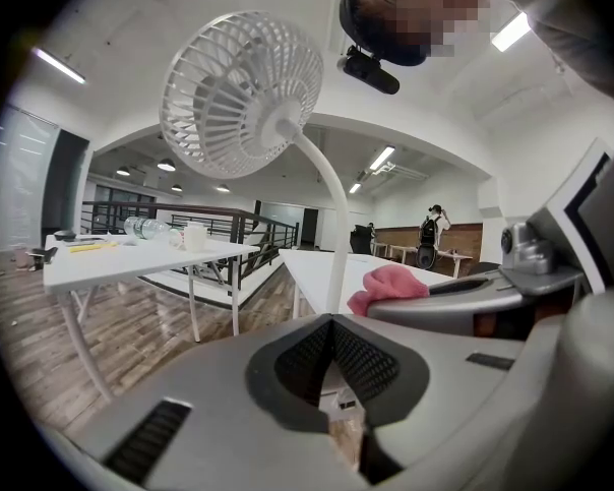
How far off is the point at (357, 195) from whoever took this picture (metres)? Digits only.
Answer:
5.40
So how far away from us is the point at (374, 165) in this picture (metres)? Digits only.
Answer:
3.33
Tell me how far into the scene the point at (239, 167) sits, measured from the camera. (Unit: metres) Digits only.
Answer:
0.13
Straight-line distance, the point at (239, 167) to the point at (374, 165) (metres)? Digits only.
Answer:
4.15
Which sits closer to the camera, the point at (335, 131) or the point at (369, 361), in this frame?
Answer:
point at (369, 361)
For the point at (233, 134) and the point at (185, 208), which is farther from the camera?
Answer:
point at (185, 208)
